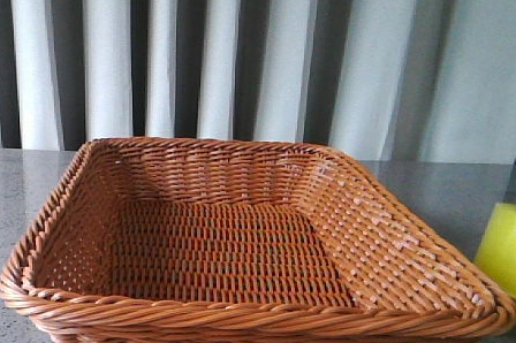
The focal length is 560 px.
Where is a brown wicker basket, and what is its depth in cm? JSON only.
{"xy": [264, 256], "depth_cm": 44.6}
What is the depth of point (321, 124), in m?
0.783
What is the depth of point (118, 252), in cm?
44.0
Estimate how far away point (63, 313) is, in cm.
24.4
